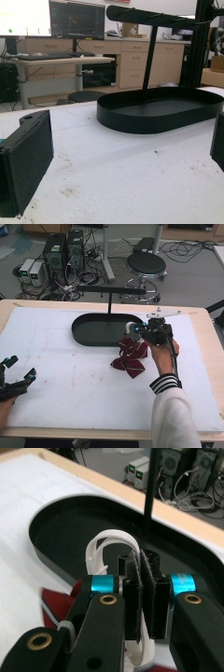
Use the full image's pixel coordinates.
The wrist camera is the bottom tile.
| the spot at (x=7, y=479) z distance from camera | 447 mm |
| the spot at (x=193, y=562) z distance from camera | 288 mm |
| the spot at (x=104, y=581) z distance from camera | 87 mm |
